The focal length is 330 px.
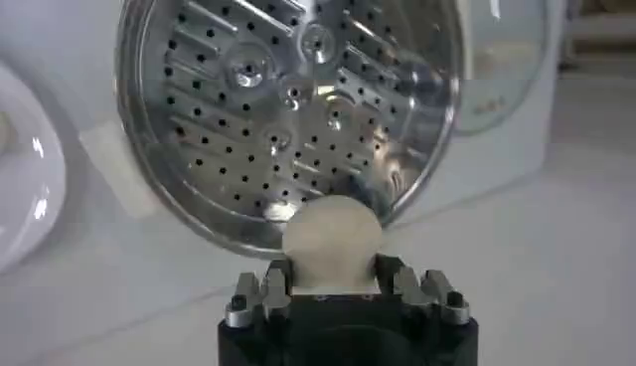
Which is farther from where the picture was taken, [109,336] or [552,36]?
[552,36]

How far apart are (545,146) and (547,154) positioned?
127 millimetres

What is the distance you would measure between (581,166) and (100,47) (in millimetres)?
929

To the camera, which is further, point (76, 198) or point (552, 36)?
point (552, 36)

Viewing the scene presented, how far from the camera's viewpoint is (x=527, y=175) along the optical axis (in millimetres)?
711

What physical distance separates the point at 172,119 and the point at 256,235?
5.26 inches

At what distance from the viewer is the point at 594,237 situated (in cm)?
51.5

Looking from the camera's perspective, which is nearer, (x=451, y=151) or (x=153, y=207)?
(x=153, y=207)

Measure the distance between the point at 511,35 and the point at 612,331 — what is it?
0.473 meters

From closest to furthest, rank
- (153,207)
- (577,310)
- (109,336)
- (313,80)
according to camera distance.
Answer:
(153,207), (313,80), (577,310), (109,336)

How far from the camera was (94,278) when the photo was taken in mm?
463

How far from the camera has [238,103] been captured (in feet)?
1.028

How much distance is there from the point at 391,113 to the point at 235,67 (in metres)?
0.179

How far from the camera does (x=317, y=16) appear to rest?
310 millimetres

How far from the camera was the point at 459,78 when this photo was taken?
306 mm

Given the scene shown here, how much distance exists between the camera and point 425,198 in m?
0.630

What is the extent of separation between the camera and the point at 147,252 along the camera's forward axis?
1.563 feet

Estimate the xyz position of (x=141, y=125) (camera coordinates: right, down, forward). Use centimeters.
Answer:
(-14.6, -5.0, 26.3)

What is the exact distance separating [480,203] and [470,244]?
0.465 ft

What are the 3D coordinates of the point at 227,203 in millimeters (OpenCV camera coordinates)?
(-100, 17, 347)

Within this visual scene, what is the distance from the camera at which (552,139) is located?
879 mm

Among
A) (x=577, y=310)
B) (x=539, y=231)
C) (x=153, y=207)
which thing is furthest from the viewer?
(x=539, y=231)

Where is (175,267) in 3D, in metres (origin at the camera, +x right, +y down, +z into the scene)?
(-0.224, 0.122, 0.499)
